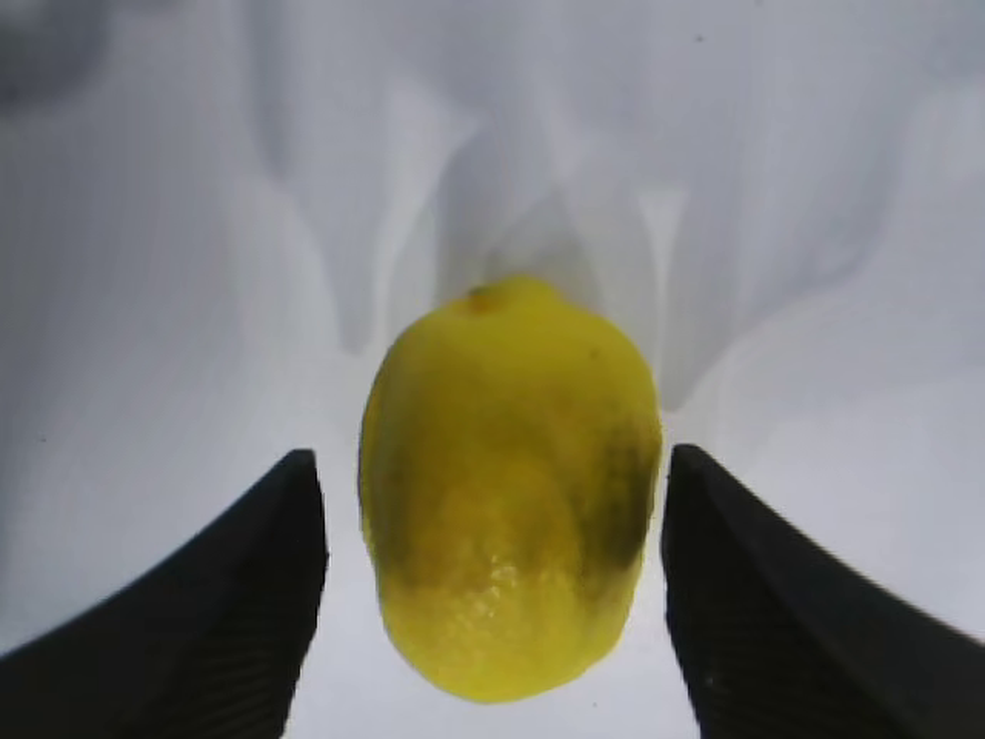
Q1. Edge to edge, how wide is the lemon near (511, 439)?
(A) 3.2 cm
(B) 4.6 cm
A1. (B)

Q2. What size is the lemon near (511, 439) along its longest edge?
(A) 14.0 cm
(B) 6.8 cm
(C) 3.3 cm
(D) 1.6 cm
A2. (B)

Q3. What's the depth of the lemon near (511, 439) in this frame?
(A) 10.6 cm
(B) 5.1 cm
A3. (A)

